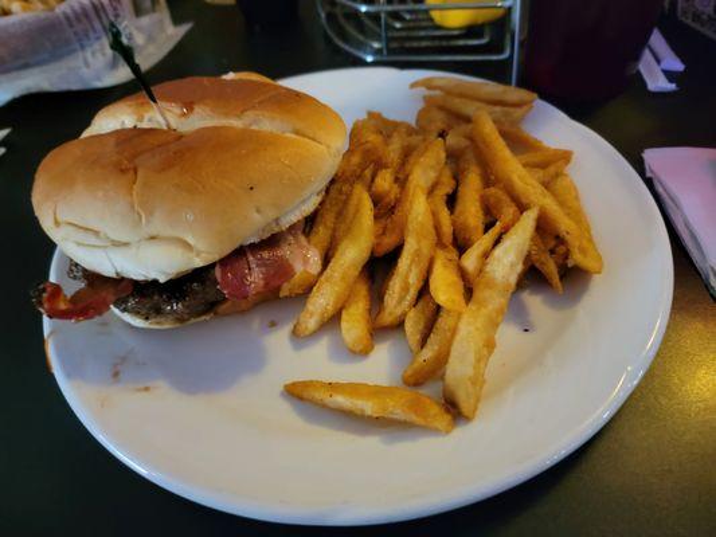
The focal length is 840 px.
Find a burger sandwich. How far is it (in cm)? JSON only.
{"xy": [188, 200], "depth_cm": 32.8}
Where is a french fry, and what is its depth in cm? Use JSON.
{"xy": [484, 318], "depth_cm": 32.1}
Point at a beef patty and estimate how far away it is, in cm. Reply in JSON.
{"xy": [168, 296], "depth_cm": 35.2}
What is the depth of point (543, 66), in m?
0.490
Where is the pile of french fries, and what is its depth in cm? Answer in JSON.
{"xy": [439, 243], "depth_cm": 36.1}
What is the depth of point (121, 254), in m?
0.335
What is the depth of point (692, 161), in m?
0.415
